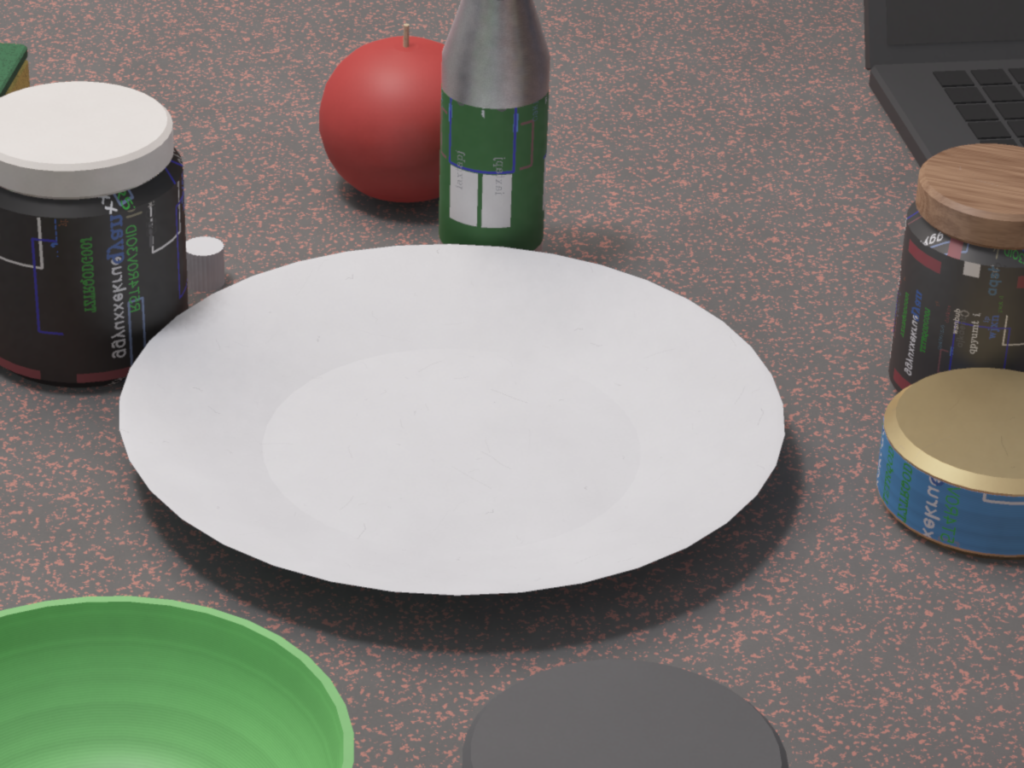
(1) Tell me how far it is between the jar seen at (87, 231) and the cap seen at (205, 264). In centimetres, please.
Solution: 10.8 cm
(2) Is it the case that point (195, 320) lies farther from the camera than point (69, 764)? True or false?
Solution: True
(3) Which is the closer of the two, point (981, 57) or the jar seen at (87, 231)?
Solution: The jar seen at (87, 231)
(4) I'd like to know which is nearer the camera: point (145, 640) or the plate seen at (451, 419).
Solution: Point (145, 640)
